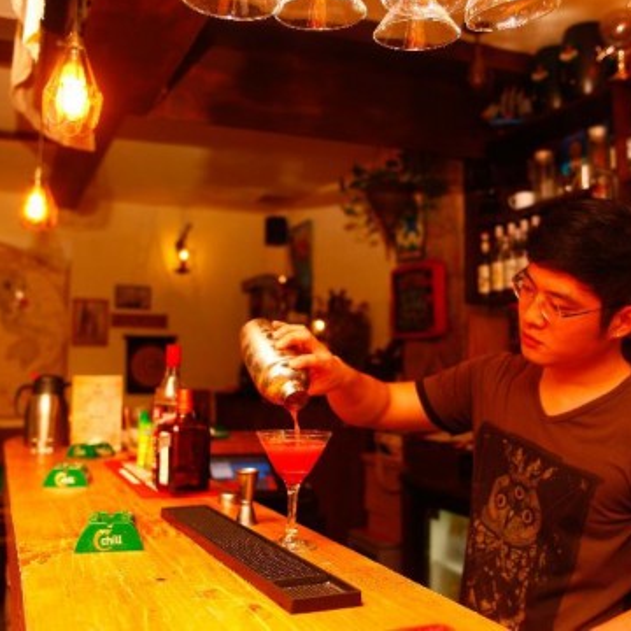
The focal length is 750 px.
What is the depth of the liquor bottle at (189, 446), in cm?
196.8
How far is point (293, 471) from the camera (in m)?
1.441
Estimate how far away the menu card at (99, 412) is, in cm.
292.4
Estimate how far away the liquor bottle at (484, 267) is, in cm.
390.6
